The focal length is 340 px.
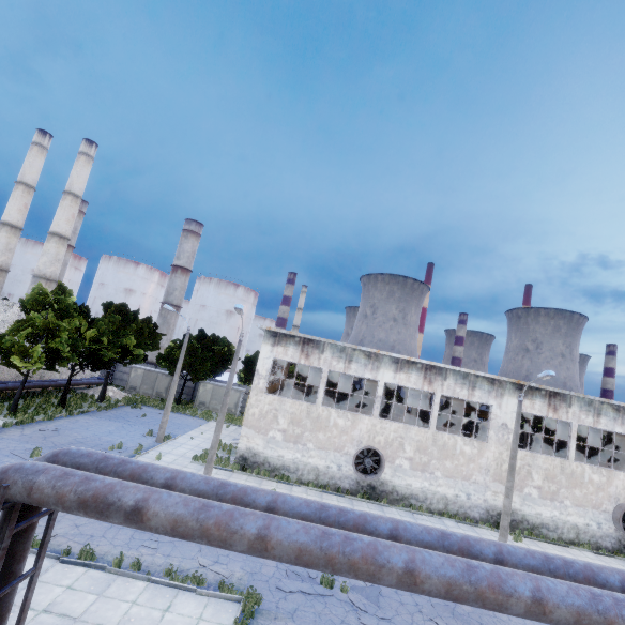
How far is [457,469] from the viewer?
76.4 feet

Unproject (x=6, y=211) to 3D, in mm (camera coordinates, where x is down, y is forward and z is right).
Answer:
(-13719, 48171, -42178)

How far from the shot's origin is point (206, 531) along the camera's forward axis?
494 cm

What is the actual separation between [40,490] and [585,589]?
327 inches

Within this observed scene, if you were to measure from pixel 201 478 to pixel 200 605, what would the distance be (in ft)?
24.3

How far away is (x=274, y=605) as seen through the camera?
11.0 m

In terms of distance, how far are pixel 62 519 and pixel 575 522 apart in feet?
98.0

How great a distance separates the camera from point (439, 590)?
4.79 m

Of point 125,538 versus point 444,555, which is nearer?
point 444,555

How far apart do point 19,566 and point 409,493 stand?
22.2 m

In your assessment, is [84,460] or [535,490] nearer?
[84,460]

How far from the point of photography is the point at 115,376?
155ft

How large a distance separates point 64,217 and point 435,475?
55.2m

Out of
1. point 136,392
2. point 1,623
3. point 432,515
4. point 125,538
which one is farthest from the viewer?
point 136,392

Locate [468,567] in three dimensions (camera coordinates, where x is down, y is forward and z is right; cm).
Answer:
(383, 497, 232)

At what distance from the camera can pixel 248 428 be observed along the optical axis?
78.1 feet

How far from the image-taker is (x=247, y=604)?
33.9ft

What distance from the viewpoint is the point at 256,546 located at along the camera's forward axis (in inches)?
193

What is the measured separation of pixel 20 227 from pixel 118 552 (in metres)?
54.5

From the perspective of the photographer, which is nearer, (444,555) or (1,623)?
(444,555)

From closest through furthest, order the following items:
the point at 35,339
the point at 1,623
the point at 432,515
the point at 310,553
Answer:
the point at 310,553 < the point at 1,623 < the point at 432,515 < the point at 35,339

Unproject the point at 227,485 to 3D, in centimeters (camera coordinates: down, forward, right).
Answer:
(318, 616, -155)

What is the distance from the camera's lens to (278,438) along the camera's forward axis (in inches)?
933
